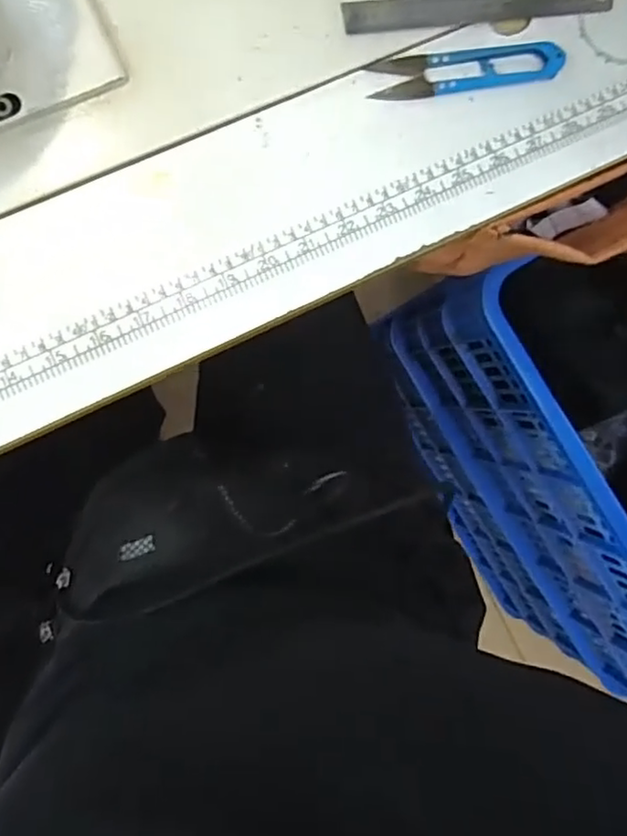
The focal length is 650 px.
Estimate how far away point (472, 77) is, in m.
0.37
